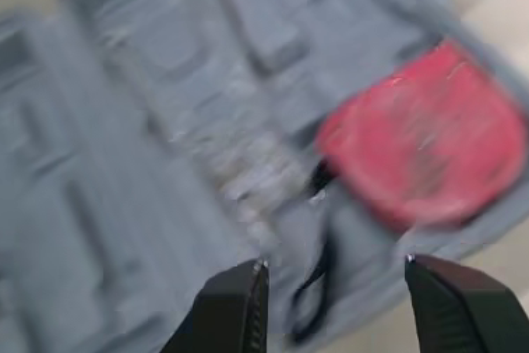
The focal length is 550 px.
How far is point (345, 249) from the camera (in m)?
0.177
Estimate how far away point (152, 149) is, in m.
0.204
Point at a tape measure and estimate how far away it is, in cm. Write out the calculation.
Location: (429, 144)
Endpoints: (359, 197), (502, 90)
Size in pixels = sqrt((502 - 359)^2 + (197 - 90)^2) = 179 px
Actual size ≈ 5.9 cm
Distance = focal length * actual size / size in pixels = 550 * 5.9 / 179 = 18.1 cm
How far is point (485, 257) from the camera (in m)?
0.176
